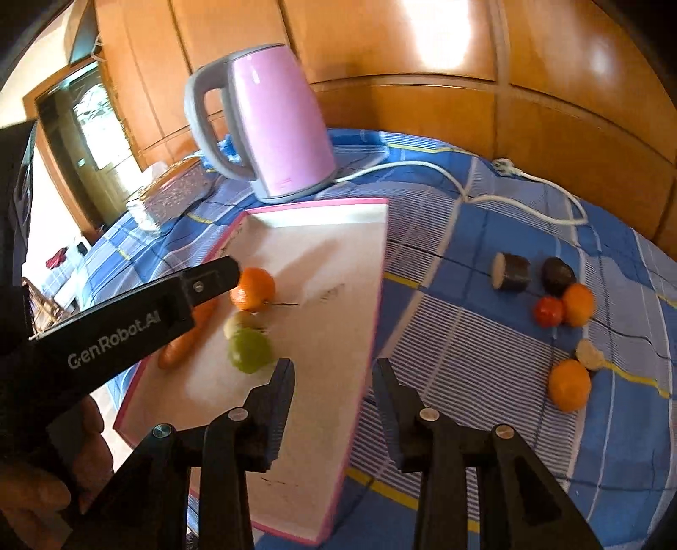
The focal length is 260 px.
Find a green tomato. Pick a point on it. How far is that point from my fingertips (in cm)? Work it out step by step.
Where the fingertips would meet: at (334, 367), depth: about 12.9 cm
Green tomato: at (250, 352), depth: about 17.0 cm
Forward = object depth - fingertip depth = 17.0 - 12.9 = 4.1 cm
Right of the fingertips: about -5.8 cm
Down from the fingertips: about 0.2 cm
Total distance = sqrt(forward^2 + right^2 + down^2) = sqrt(4.1^2 + (-5.8)^2 + 0.2^2) = 7.1 cm
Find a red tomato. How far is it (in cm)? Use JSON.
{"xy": [549, 312], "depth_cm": 15.6}
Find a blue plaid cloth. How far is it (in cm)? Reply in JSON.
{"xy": [469, 344], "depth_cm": 17.3}
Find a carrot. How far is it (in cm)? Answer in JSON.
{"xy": [180, 348], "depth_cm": 19.8}
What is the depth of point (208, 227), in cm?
37.9
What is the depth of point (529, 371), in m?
0.146
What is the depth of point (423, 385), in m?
0.160
